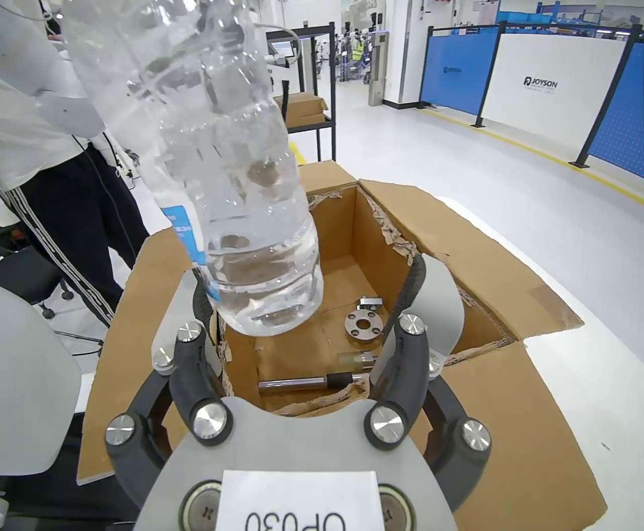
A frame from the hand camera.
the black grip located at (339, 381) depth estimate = 12 in.
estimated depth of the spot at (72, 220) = 26 in.
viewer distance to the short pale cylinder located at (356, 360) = 13 in.
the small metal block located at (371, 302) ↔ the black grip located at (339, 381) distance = 5 in.
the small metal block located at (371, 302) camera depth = 15 in.
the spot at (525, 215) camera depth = 59 in.
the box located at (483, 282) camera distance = 9 in.
